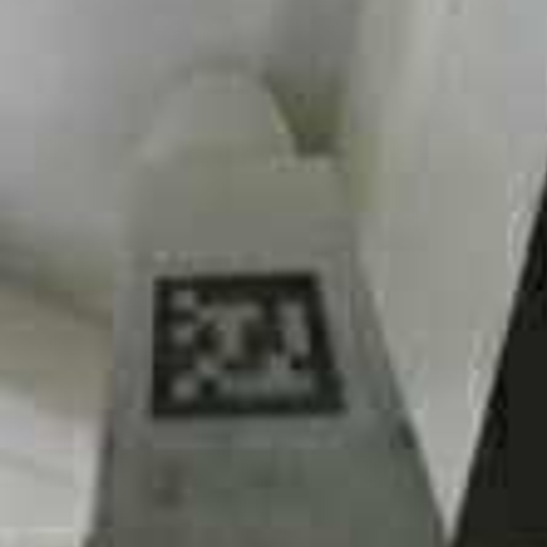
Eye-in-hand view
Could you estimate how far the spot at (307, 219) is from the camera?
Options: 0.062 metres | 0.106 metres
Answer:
0.106 metres
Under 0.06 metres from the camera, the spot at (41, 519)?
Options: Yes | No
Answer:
No
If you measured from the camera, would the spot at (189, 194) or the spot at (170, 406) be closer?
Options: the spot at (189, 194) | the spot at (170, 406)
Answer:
the spot at (170, 406)
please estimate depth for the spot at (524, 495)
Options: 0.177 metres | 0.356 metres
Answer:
0.177 metres
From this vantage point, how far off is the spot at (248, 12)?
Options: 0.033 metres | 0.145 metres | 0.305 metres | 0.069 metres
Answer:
0.145 metres
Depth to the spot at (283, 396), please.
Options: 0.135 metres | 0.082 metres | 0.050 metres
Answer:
0.082 metres
